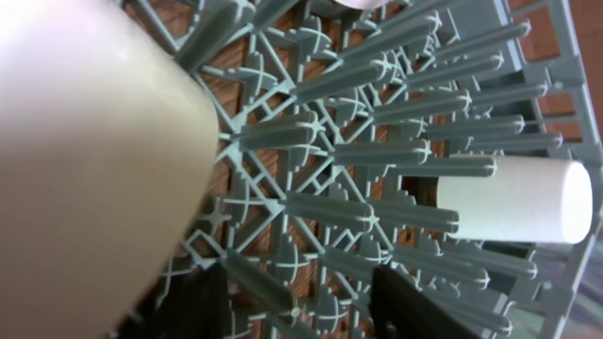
Prompt: Teleop check — nudging the hand 5.3 cm forward, would it still be short of the white cup at pixel (510, 203)? (Y/N)
Response: Y.

Prompt: how much do we shift the wrist sideways to center the fingers on the white cup at pixel (510, 203)
Response: 15.2 cm right.

Prompt: State the lateral offset of the grey dish rack at pixel (358, 150) with respect to the gripper tips.
Response: 3.9 cm right.

